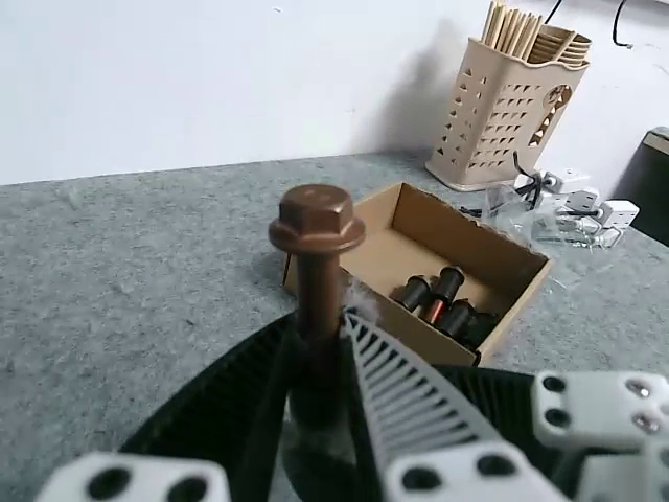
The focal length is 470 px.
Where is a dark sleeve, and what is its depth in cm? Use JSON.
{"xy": [310, 402], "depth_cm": 12.4}
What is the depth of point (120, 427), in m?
0.24
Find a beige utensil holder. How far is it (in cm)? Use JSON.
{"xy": [511, 104], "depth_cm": 50.4}
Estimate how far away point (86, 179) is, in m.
0.41
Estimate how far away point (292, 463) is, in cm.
13.0
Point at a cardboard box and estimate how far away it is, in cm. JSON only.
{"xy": [518, 303], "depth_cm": 30.5}
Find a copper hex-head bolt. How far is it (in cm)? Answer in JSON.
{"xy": [318, 224], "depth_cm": 10.3}
